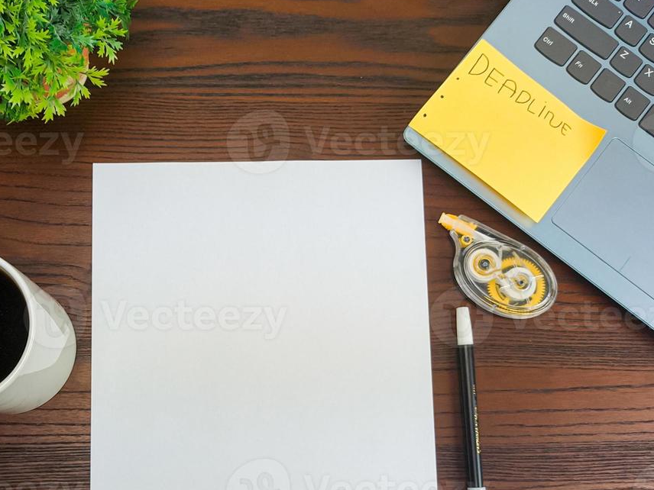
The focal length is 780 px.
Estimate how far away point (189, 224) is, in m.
0.496
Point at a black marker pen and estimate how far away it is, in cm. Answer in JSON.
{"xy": [471, 430], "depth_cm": 47.7}
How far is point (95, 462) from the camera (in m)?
0.478
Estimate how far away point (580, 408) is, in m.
0.488
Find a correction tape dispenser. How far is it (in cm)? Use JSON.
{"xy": [500, 271], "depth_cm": 48.8}
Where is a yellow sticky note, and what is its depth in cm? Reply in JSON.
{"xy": [508, 129], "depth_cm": 48.4}
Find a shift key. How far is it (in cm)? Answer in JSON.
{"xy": [585, 32], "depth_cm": 48.1}
